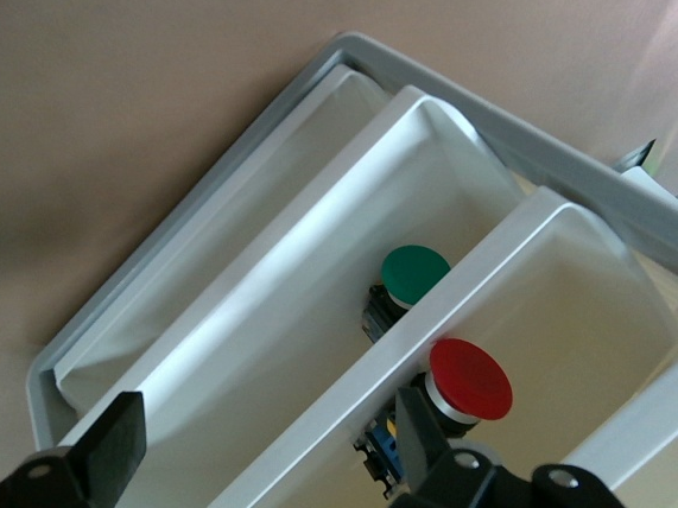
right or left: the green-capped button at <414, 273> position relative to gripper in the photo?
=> Right.
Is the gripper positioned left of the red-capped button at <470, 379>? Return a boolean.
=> True
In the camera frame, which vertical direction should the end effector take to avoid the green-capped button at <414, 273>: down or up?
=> Down.
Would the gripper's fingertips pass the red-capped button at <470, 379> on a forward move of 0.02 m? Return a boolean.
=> False
